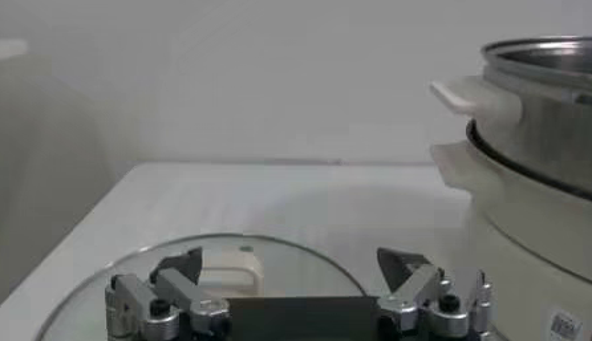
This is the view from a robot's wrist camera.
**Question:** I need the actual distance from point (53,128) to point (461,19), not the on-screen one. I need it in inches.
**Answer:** Best guess: 26.2 in.

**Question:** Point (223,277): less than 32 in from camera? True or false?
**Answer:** True.

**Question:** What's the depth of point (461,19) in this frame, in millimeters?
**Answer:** Maybe 632 mm.

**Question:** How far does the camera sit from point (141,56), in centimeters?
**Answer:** It's roughly 65.8 cm from the lens.

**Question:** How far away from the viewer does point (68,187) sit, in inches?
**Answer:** Somewhere near 29.5 in.

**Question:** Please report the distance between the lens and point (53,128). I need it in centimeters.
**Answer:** About 70.7 cm.

